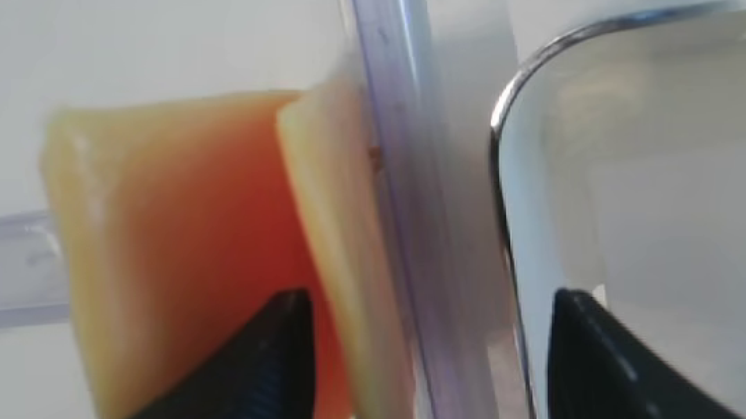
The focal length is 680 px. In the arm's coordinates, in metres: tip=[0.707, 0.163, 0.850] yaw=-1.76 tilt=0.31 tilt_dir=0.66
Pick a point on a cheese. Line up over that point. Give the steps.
Cheese: pixel (190, 315)
Going straight down, the gripper lands at: (431, 316)
Gap right in the picture ≈ -0.035 m
Gap up in the picture ≈ 0.006 m
Picture right, in the arm's axes = (cos(yaw), sin(yaw)) = (cos(-1.76), sin(-1.76)) = (-0.188, -0.982)
Picture up, in the arm's axes = (-sin(yaw), cos(yaw)) = (0.982, -0.188)
Move = gap right × picture right + gap up × picture up = -0.035 × (-0.188, -0.982) + 0.006 × (0.982, -0.188) = (0.012, 0.033) m
Target = tip + move = (0.707, 0.163) + (0.012, 0.033) = (0.719, 0.196) m
Distance to move = √(0.012² + 0.033²) = 0.035 m
Already lined up (within 0.02 m)? 0.035 ≥ 0.02, so no
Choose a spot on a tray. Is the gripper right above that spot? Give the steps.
Tray: pixel (516, 218)
Going straight down, the gripper lands at: (431, 316)
Gap right in the picture ≈ 0.010 m
Gap up in the picture ≈ 0.003 m
Picture right, in the arm's axes = (cos(yaw), sin(yaw)) = (cos(-1.76), sin(-1.76)) = (-0.188, -0.982)
Picture up, in the arm's axes = (-sin(yaw), cos(yaw)) = (0.982, -0.188)
Move = gap right × picture right + gap up × picture up = 0.010 × (-0.188, -0.982) + 0.003 × (0.982, -0.188) = (0.001, -0.010) m
Target = tip + move = (0.707, 0.163) + (0.001, -0.010) = (0.708, 0.153) m
Distance to move = √(0.001² + (-0.010)²) = 0.010 m
Lined up (within 0.02 m)? 0.010 < 0.02, so yes
